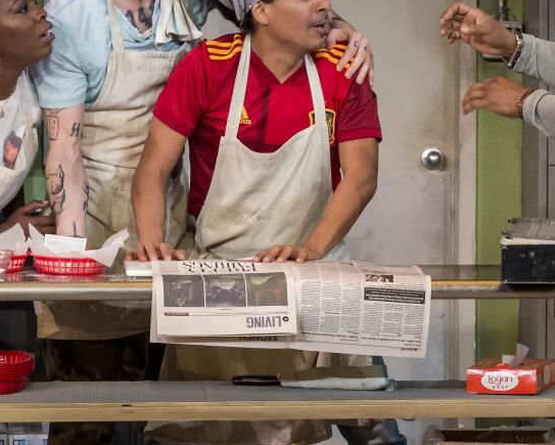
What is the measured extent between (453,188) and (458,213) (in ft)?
0.44

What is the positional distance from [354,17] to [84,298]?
549cm

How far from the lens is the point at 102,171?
26.1 ft

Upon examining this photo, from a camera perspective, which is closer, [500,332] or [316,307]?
[316,307]

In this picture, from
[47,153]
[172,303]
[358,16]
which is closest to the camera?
[172,303]

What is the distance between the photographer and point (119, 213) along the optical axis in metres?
8.00

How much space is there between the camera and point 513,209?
11769mm

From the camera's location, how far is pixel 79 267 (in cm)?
670

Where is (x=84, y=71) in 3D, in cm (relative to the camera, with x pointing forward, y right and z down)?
(783, -45, -35)

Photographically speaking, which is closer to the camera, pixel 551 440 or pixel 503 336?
pixel 551 440

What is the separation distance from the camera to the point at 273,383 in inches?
275

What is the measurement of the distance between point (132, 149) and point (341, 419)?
1.29 m

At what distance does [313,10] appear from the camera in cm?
748

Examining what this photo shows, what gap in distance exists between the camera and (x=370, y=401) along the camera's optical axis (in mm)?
6685

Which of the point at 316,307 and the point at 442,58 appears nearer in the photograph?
the point at 316,307

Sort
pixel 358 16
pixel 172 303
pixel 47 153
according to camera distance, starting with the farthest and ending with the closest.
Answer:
pixel 358 16, pixel 47 153, pixel 172 303

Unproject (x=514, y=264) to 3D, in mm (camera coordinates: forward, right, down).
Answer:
(6638, 469, 83)

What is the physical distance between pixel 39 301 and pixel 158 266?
1.18 feet

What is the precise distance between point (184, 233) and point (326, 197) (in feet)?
1.44

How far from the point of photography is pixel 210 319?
257 inches

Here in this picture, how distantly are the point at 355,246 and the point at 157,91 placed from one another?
156 inches

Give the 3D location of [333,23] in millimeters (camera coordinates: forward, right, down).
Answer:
(7687, 129, -456)

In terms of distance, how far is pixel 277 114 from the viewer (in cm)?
753
